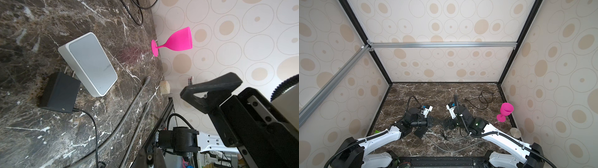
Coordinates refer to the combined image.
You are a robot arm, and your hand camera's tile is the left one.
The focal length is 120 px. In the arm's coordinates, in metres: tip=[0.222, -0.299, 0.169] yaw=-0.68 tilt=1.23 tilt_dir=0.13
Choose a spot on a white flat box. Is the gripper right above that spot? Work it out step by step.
White flat box: pixel (90, 64)
Spot straight below the gripper: (42, 143)
Gap right in the image ≈ 0.037 m
Gap up in the image ≈ 0.123 m
Image right, in the arm's axes = (cos(yaw), sin(yaw)) = (cos(-0.68), sin(-0.68)) = (0.778, -0.629)
Image up, in the arm's axes = (-sin(yaw), cos(yaw)) = (0.629, 0.778)
Move = gap right × image right + gap up × image up = 0.037 × (0.778, -0.629) + 0.123 × (0.629, 0.778) = (0.106, 0.072) m
New position = tip + move = (0.222, -0.299) + (0.106, 0.072) = (0.328, -0.227) m
Distance to move = √(0.106² + 0.072²) = 0.128 m
Lined up (within 0.02 m)? 0.128 ≥ 0.02, so no
